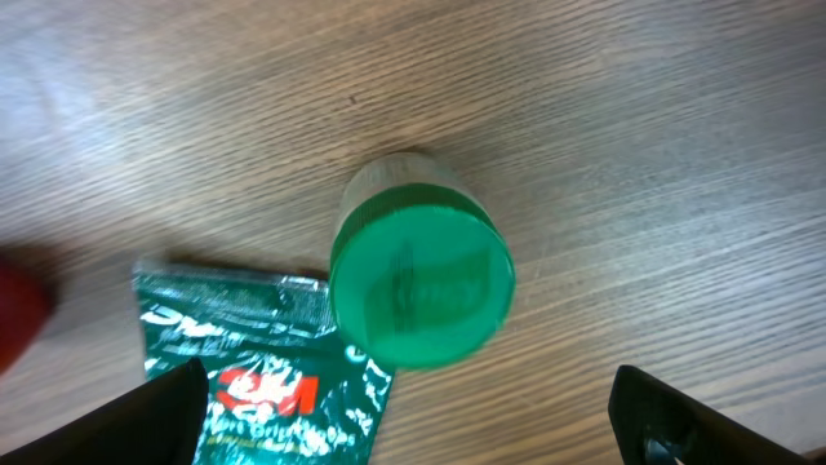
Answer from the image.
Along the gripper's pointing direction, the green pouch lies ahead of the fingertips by 11.2 cm.
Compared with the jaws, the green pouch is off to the left.
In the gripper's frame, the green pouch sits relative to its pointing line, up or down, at 11.4 cm down.
